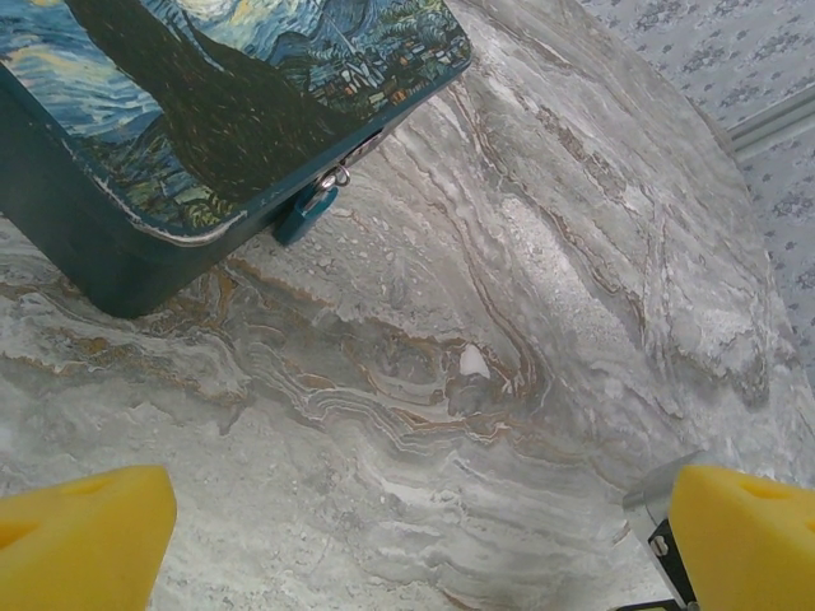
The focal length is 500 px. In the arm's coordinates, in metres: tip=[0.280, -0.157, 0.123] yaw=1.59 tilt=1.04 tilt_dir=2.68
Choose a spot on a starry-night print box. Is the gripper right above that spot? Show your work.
Starry-night print box: pixel (191, 103)
Going straight down, the gripper lands at: (224, 511)
Offset right in the picture ≈ -0.050 m
Offset up in the picture ≈ 0.093 m
Picture right, in the arm's axes = (cos(yaw), sin(yaw)) = (cos(1.59), sin(1.59)) = (-0.019, 1.000)
Picture up, in the arm's axes = (-sin(yaw), cos(yaw)) = (-1.000, -0.019)
Move = offset right × picture right + offset up × picture up = -0.050 × (-0.019, 1.000) + 0.093 × (-1.000, -0.019) = (-0.092, -0.052) m
Target = tip + move = (0.280, -0.157) + (-0.092, -0.052) = (0.188, -0.209) m
Length of the move = √((-0.092)² + (-0.052)²) = 0.106 m
Lined up (within 0.02 m)? 0.106 ≥ 0.02, so no
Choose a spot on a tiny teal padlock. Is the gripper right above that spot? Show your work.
Tiny teal padlock: pixel (306, 215)
Going straight down, the gripper lands at: (224, 511)
Offset right in the picture ≈ 0.005 m
Offset up in the picture ≈ 0.110 m
Picture right, in the arm's axes = (cos(yaw), sin(yaw)) = (cos(1.59), sin(1.59)) = (-0.019, 1.000)
Picture up, in the arm's axes = (-sin(yaw), cos(yaw)) = (-1.000, -0.019)
Move = offset right × picture right + offset up × picture up = 0.005 × (-0.019, 1.000) + 0.110 × (-1.000, -0.019) = (-0.110, 0.003) m
Target = tip + move = (0.280, -0.157) + (-0.110, 0.003) = (0.170, -0.154) m
Length of the move = √((-0.110)² + 0.003²) = 0.110 m
Lined up (within 0.02 m)? 0.110 ≥ 0.02, so no
